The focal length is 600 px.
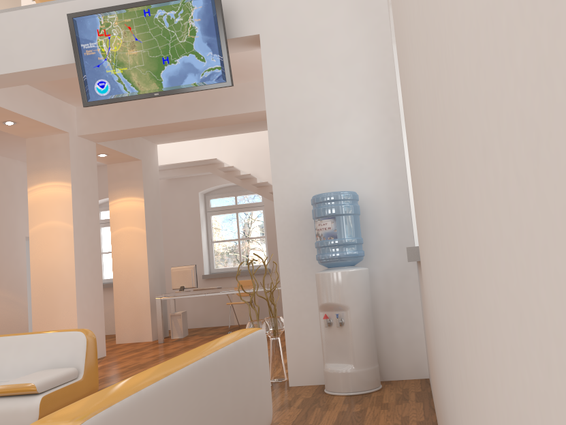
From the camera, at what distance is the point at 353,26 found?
200 inches

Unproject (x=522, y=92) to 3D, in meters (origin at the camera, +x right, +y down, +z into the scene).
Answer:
(0.13, -0.06, 0.31)

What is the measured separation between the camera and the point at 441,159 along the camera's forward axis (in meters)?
0.93

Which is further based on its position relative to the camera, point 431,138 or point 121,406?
point 121,406

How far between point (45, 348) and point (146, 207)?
618cm

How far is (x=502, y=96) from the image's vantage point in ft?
1.22

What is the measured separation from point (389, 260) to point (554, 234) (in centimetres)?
465

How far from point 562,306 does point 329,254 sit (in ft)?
14.0

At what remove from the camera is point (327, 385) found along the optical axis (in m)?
4.52

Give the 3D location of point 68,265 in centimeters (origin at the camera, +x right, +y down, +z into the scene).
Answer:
(-276, 68, 789)

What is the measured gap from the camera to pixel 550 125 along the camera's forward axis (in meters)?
0.27

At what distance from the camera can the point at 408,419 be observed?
3.58m

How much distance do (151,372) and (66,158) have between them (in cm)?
676

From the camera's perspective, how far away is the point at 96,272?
27.5ft

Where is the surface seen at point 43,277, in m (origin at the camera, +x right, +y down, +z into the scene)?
(-3.09, 0.84, 7.95)

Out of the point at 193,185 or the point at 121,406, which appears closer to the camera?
the point at 121,406

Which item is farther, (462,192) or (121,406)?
(121,406)

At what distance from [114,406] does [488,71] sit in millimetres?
1296

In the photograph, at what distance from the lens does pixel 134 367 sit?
7.00 metres

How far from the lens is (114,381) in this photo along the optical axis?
6.08 meters

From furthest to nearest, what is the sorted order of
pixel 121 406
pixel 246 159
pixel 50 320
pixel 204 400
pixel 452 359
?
pixel 246 159 > pixel 50 320 > pixel 204 400 > pixel 121 406 > pixel 452 359

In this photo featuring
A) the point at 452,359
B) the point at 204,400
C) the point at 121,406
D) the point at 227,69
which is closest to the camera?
the point at 452,359

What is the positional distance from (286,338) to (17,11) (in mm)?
3943
